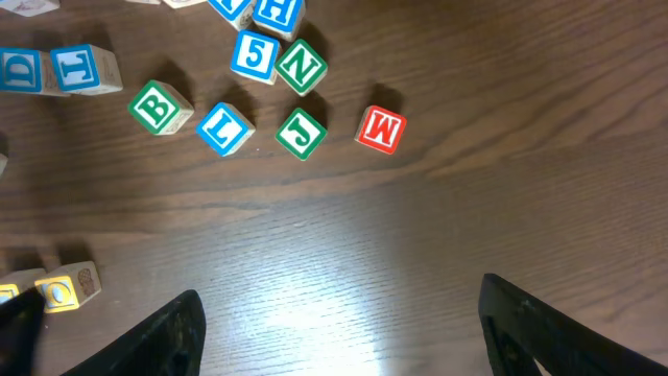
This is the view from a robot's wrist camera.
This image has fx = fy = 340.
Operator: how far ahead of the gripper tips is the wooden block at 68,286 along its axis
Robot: 142 mm
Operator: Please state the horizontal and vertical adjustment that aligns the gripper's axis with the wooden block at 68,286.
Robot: 216 mm left, then 118 mm down
